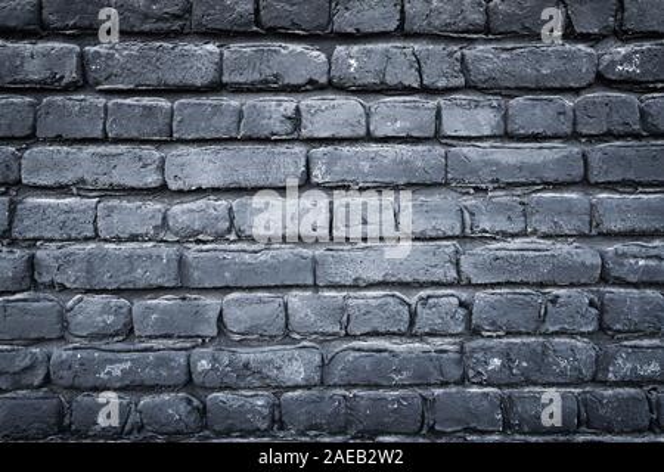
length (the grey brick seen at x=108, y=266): 0.215 metres
